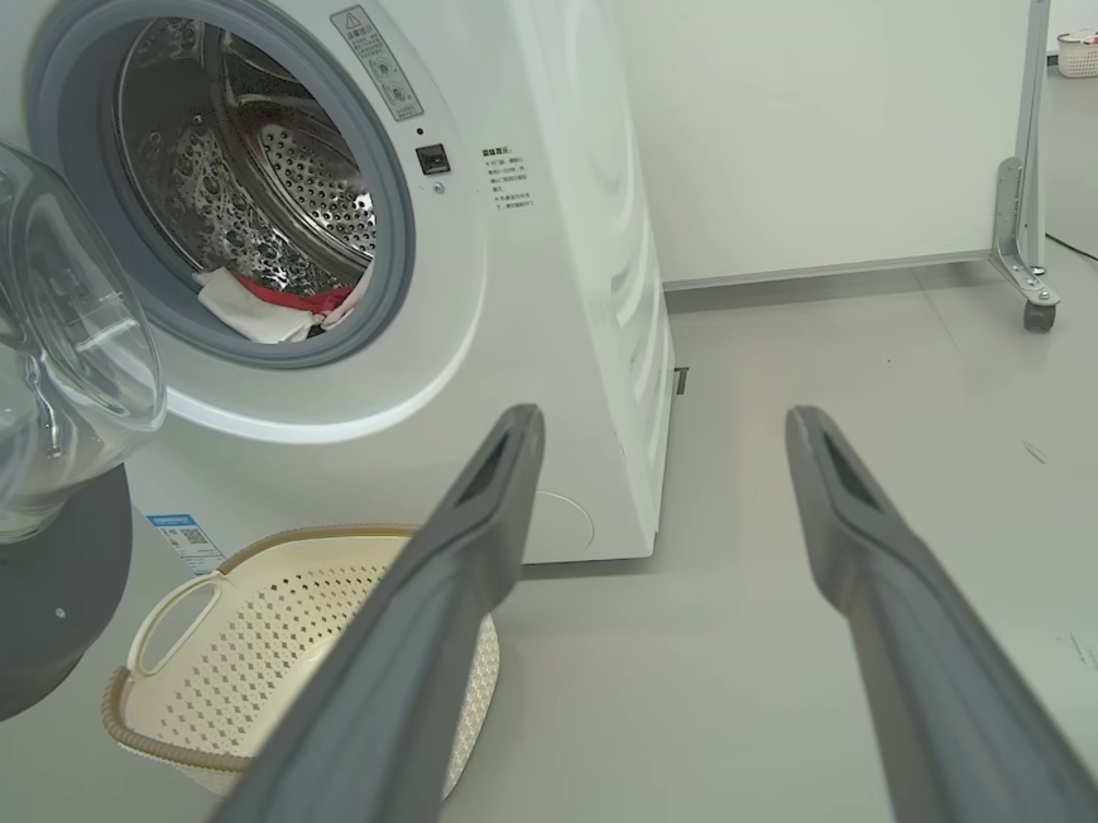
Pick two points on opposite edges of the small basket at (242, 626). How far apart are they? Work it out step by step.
Actual size ≈ 21.1 cm
Endpoints: (150, 757), (313, 528)
Size in pixels = sqrt((313 - 150)^2 + (757 - 528)^2) = 281 px
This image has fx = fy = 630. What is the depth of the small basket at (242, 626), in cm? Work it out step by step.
Distance from the camera = focal length * actual size / size in pixels = 630 * 21.1 / 281 = 47.3 cm
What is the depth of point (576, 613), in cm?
60.4
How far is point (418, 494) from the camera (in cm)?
59.3
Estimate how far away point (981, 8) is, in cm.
79.5
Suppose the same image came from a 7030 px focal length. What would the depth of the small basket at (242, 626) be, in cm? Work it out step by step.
Distance from the camera = focal length * actual size / size in pixels = 7030 * 21.1 / 281 = 527.9 cm
